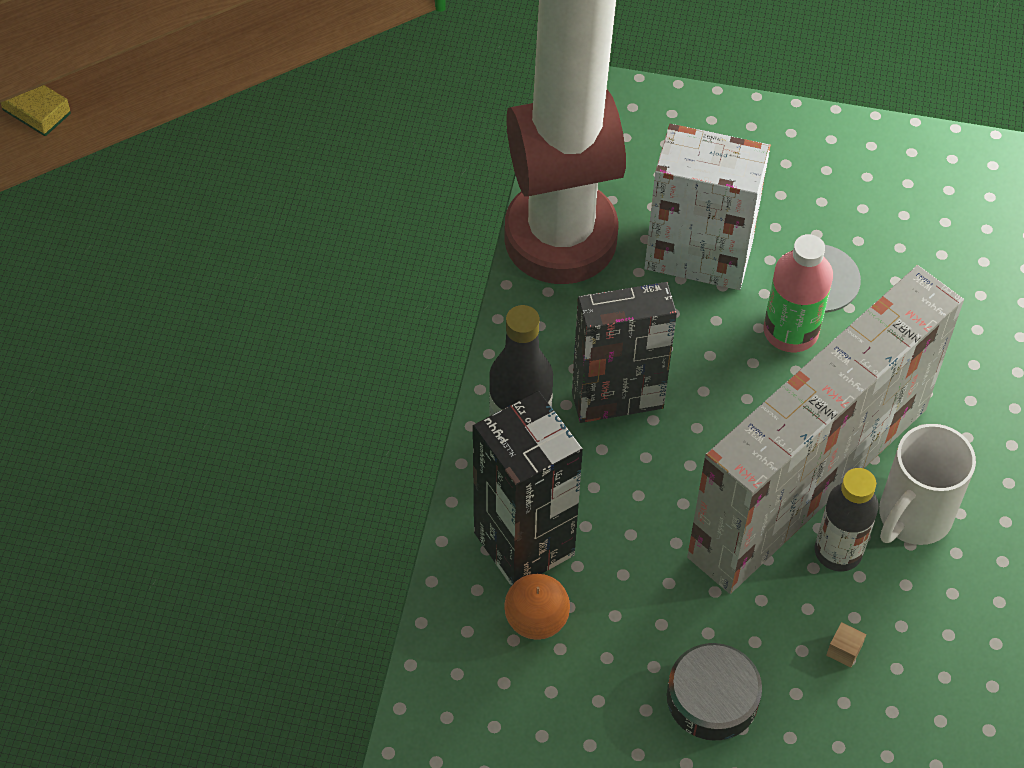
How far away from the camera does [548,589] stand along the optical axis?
1.860m

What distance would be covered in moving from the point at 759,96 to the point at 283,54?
3.896 feet

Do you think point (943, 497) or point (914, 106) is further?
point (914, 106)

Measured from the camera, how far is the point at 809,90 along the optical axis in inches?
126.40

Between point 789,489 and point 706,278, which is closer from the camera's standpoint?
point 789,489

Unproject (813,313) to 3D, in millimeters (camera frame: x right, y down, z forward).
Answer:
(302, -71, 2017)

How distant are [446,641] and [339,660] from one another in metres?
0.802

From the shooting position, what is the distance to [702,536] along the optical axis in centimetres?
188.6

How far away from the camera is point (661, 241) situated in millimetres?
2079

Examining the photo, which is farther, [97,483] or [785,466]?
[97,483]

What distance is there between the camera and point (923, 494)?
6.150ft

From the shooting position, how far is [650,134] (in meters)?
2.227

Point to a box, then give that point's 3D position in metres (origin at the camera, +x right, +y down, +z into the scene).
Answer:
(821, 428), at (0.276, 0.040, 1.793)

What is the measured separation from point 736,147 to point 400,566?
95.8cm

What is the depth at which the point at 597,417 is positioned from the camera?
2.020 meters

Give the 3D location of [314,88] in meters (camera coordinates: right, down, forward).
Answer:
(-0.314, -0.470, 3.203)

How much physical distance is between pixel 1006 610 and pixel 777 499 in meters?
0.268

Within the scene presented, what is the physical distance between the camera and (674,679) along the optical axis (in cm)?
183.4
